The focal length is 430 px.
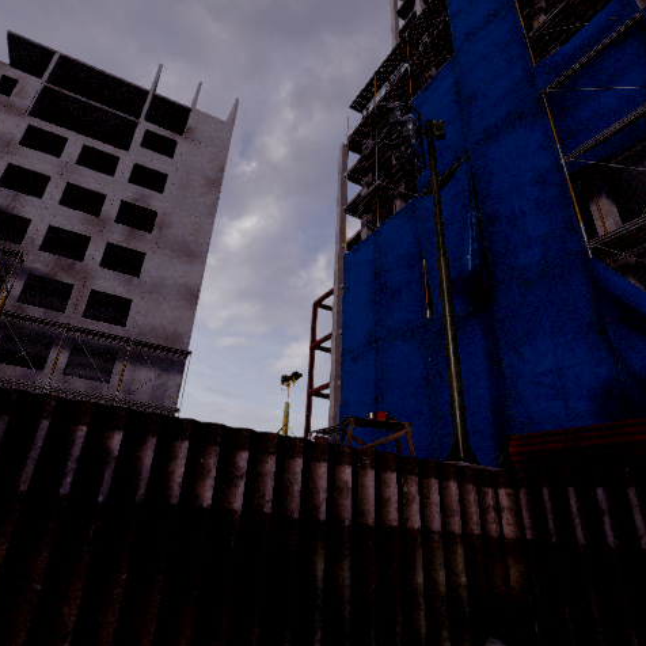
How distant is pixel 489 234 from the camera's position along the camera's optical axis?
19.9 metres

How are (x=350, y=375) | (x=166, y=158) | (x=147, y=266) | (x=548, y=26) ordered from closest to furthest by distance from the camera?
(x=548, y=26), (x=350, y=375), (x=147, y=266), (x=166, y=158)

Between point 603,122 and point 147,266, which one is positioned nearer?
point 603,122

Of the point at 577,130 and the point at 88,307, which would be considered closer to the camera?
the point at 577,130

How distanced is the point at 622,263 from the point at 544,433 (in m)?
10.4

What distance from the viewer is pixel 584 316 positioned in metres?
15.4

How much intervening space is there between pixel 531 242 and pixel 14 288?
2989cm

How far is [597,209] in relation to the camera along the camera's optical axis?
57.2ft

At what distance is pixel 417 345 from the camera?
2251 cm

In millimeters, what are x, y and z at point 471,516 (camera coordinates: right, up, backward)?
(2880, -3760, -9272)

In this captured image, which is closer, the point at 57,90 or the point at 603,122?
the point at 603,122

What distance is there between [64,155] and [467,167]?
96.2 ft

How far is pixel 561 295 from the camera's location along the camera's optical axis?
16295 mm

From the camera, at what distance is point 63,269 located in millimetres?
28675

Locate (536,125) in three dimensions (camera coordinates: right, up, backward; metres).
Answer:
(9.18, 8.59, -18.84)

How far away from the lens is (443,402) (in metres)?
20.2

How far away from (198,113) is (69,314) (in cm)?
2300

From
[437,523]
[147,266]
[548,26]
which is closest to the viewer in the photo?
[437,523]

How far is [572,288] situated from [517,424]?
5207mm

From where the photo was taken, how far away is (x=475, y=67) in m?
23.4

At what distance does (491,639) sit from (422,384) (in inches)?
546

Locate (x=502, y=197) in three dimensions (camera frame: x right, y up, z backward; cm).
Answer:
(796, 568, -1966)

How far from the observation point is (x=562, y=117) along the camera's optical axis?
18.3 m
